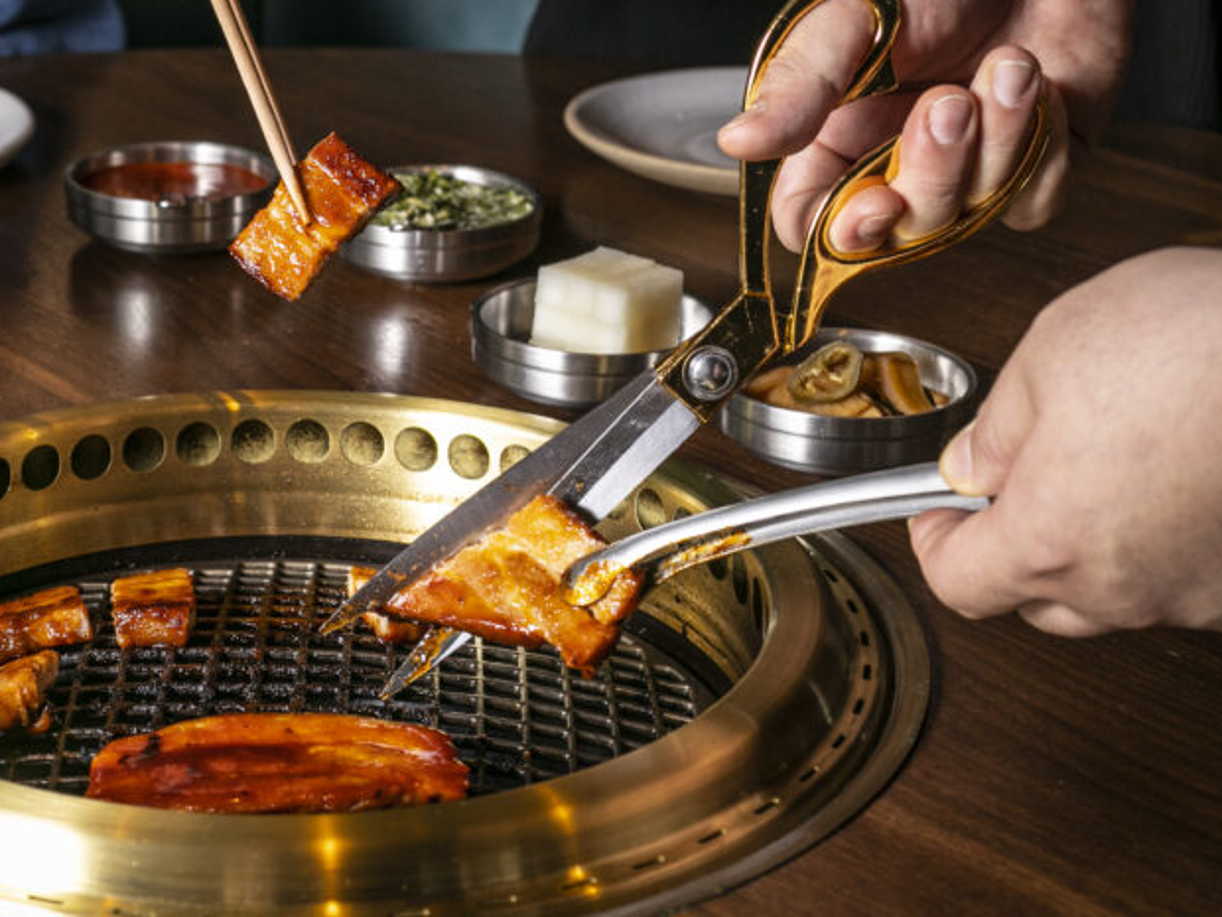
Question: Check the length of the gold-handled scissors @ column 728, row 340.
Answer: 9.9 in

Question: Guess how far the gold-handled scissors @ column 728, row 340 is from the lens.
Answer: 28.0 in

